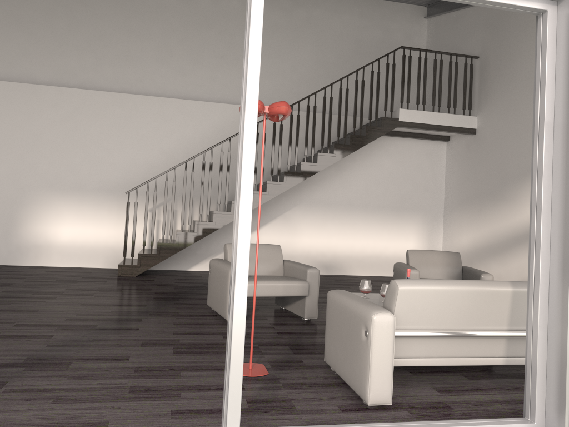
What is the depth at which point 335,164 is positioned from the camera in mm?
9260

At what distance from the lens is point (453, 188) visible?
9.42 metres

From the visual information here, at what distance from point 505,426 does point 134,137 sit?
7.42 metres

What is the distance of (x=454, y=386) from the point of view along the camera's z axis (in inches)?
125

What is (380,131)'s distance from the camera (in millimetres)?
8414

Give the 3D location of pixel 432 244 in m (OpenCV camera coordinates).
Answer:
(2.90, 0.99, 9.63)

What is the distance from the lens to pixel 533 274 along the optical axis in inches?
99.1

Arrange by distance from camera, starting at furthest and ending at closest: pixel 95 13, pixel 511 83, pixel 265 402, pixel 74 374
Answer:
pixel 95 13 > pixel 511 83 > pixel 74 374 > pixel 265 402

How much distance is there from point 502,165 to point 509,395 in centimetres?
568

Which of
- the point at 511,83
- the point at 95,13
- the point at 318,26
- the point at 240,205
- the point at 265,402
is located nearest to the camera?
the point at 240,205

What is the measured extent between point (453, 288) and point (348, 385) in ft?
2.98

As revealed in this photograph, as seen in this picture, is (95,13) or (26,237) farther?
(95,13)

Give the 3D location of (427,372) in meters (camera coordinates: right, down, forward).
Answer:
(1.00, 1.24, 3.45)

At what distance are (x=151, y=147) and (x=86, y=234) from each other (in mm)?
1820

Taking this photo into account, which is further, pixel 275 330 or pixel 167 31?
pixel 167 31

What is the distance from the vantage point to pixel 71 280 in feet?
22.2

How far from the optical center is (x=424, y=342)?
2.87 m

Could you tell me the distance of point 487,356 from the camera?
118 inches

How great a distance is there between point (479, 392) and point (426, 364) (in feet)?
1.58

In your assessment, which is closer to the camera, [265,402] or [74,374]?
[265,402]

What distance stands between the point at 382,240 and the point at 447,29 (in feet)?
14.8

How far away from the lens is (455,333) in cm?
285

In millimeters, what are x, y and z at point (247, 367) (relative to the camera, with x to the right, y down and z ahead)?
(-248, 1160, 3308)
